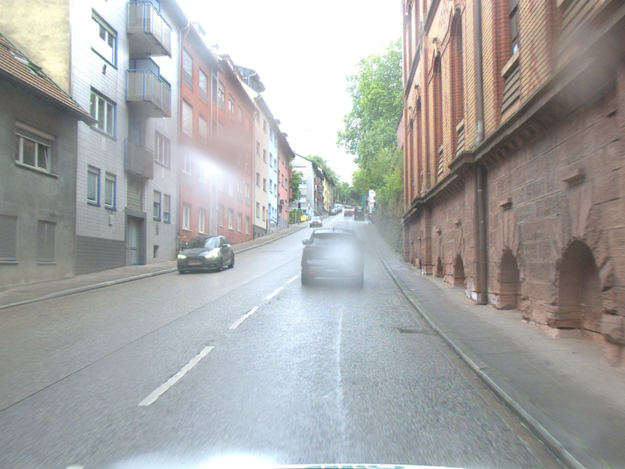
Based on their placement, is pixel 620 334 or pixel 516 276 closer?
pixel 620 334

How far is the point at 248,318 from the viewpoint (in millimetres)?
11296

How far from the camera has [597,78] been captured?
6.94m

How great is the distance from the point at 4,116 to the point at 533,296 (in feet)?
47.3

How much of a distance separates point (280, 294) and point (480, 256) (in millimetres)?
5084

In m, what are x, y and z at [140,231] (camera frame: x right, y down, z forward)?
(-7.77, -0.13, 28.62)

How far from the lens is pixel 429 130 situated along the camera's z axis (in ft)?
69.6

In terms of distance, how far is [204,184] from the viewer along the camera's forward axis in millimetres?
39450

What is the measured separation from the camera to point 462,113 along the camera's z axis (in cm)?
1680

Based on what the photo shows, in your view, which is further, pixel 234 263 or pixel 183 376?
pixel 234 263

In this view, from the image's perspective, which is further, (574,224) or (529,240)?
(529,240)

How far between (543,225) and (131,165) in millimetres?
20293

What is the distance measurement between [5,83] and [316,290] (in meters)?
9.97

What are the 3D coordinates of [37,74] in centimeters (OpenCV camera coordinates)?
(-901, -498, 2080)

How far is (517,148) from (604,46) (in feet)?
14.6

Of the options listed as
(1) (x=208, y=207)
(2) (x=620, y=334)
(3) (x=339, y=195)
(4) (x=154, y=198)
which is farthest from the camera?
(1) (x=208, y=207)

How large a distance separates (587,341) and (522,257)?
2365mm

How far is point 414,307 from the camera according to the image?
13.4m

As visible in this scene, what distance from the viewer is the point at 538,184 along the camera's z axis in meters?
9.58

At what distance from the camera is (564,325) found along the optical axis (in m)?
8.52

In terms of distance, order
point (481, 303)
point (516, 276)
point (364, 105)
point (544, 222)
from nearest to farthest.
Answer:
point (544, 222)
point (516, 276)
point (481, 303)
point (364, 105)

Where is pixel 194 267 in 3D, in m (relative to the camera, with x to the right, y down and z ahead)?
(-4.62, 1.25, 24.85)

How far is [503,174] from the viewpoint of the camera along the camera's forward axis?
11.6 meters
